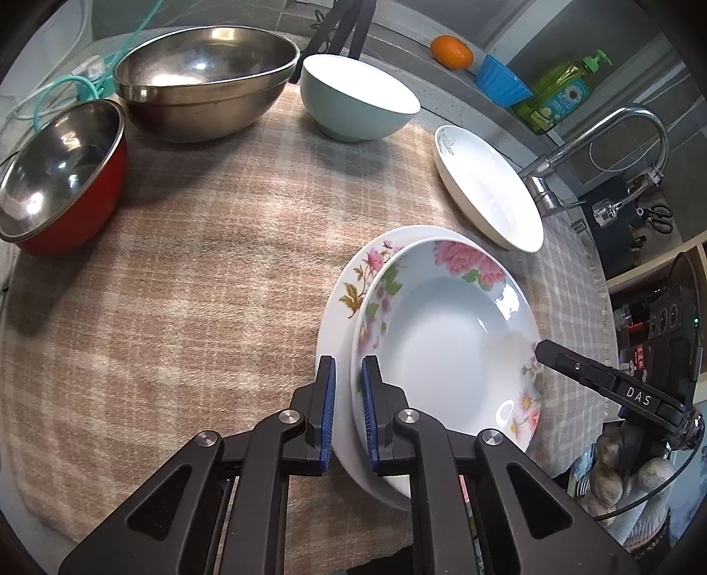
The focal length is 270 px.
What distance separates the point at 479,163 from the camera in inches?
11.26

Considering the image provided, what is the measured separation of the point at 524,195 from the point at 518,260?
9.1 cm

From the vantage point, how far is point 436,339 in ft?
0.525

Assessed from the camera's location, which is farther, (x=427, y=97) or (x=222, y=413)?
(x=427, y=97)

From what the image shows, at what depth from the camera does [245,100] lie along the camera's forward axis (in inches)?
4.71

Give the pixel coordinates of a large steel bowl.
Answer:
(203, 80)

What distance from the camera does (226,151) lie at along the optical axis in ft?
0.533

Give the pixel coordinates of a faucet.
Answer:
[583, 139]

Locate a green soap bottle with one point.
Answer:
(561, 93)

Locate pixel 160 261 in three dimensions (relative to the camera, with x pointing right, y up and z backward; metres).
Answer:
(-0.105, 0.018, -0.127)

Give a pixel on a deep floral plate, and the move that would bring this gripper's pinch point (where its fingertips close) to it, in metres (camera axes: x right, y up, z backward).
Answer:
[442,336], offset (0.059, 0.009, -0.032)

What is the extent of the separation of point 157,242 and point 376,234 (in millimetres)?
146

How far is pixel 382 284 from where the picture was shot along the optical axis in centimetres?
12.9

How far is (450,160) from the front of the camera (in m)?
0.275

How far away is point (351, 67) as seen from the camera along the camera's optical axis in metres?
0.192

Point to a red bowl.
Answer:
(62,177)

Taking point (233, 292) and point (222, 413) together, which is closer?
point (222, 413)

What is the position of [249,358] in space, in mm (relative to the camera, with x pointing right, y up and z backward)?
(-51, -33, -134)

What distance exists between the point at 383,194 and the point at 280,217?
0.298 ft

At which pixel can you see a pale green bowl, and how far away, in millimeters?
(354, 97), 150 millimeters

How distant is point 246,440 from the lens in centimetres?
6.9

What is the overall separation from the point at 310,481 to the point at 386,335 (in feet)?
0.300
